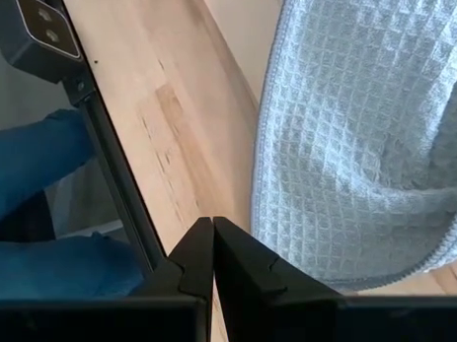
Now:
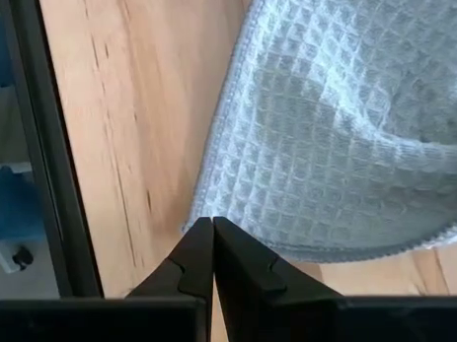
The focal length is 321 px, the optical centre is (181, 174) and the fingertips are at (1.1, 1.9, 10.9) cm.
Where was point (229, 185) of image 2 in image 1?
[273, 241]
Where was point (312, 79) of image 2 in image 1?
[314, 158]
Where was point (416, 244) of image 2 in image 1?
[418, 271]
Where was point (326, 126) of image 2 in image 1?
[331, 191]
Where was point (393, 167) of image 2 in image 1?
[387, 213]
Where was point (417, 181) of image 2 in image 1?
[409, 221]
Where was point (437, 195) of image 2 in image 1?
[432, 228]
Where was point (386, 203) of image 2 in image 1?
[394, 238]
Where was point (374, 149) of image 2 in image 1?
[369, 203]
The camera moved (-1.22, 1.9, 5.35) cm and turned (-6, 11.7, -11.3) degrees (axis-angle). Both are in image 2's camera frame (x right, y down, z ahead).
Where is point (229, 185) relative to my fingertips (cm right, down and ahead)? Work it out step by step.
Match in image 1: (273, 241)
Lens distortion: small
With the camera's turn undone = (273, 241) rotated by (6, -11.7, 11.3) degrees = (194, 215)
Shift in x = 194 − 229 = -35 px
Pixels from centre = 194 − 181 = 13 px
Depth = (focal length × move right − pixels from centre × move ahead) / shift = (321 × (-1.22) − 13 × 5.35) / (-35) = (-391.62 − 69.55) / (-35) = -461.17 / (-35) = 13.2 cm
Right of the camera = (x − centre x) × depth / focal length = (229 − 181) × 13.2 / 321 = 2.0 cm
Down from the camera = (y − centre y) × depth / focal length = (185 − 174) × 13.2 / 321 = 0.5 cm
From the fingertips = (right, down, depth) − fingertips = (2.0, 0.5, 13.2) − (1.1, 1.9, 10.9) = (0.9, -1.4, 2.3) cm
Between the fingers? no
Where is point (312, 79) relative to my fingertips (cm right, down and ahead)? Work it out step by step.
Match in image 1: (314, 158)
Lens distortion: small
With the camera's turn undone = (314, 158) rotated by (6, -11.7, 11.3) degrees = (247, 145)
Shift in y = 145 − 79 = 66 px
Pixels from centre = 145 − 174 = -29 px
Depth = (focal length × move down − pixels from centre × move ahead) / shift = (321 × 1.9 − (-29) × 5.35) / 66 = (609.9 − (-155.15)) / 66 = 765.05 / 66 = 11.6 cm
Right of the camera = (x − centre x) × depth / focal length = (312 − 181) × 11.6 / 321 = 4.7 cm
Down from the camera = (y − centre y) × depth / focal length = (79 − 174) × 11.6 / 321 = -3.4 cm
From the fingertips = (right, down, depth) − fingertips = (4.7, -3.4, 11.6) − (1.1, 1.9, 10.9) = (3.6, -5.3, 0.7) cm
Between the fingers? no
